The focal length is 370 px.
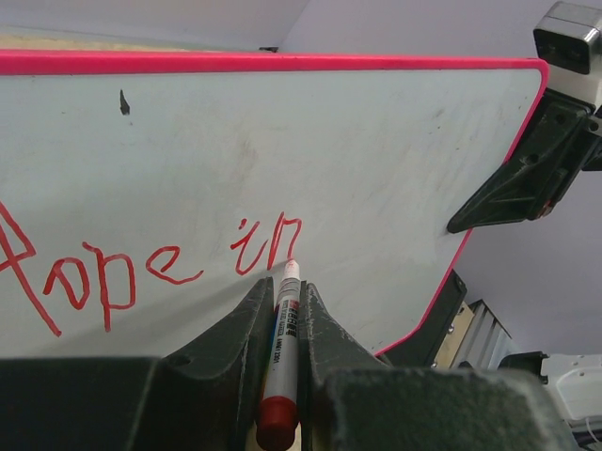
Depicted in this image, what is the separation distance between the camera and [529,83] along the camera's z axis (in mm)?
245

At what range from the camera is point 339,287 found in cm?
25.9

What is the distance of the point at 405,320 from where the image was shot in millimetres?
368

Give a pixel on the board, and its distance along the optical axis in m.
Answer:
[375,141], 0.195 m

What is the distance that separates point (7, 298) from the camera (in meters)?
0.132

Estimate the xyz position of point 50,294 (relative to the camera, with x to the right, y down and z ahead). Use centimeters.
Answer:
(-10.0, 2.6, 14.1)

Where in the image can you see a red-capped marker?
(285, 324)

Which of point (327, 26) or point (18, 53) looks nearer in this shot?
point (18, 53)

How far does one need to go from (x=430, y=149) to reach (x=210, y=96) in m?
0.146

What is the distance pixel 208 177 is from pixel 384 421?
0.429 feet

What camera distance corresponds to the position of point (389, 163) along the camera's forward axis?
0.211 metres

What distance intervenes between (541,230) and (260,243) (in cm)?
65.1

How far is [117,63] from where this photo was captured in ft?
0.362

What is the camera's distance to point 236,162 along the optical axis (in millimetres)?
154

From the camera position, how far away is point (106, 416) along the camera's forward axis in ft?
0.115

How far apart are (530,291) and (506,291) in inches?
1.70

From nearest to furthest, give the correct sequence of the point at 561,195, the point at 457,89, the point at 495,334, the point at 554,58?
the point at 457,89 → the point at 554,58 → the point at 561,195 → the point at 495,334

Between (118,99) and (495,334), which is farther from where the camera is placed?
(495,334)

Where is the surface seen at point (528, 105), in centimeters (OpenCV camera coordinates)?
(15.9, -8.8, 26.1)
